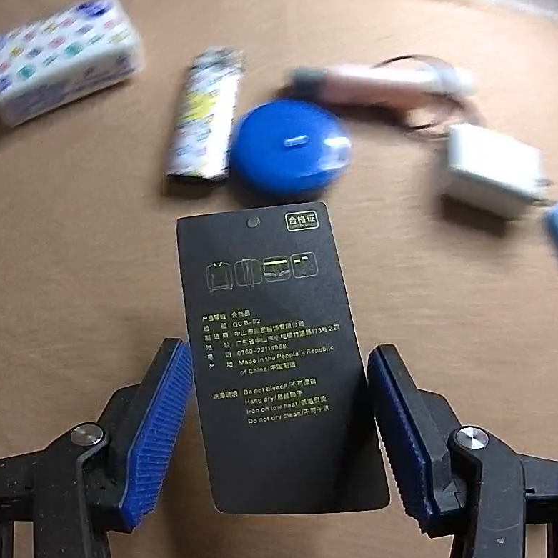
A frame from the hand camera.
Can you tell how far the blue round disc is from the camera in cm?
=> around 19.0 centimetres
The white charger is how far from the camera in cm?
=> around 18.8 centimetres
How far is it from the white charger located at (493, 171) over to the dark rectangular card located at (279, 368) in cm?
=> around 13.7 centimetres
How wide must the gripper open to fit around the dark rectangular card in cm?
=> around 4.9 centimetres
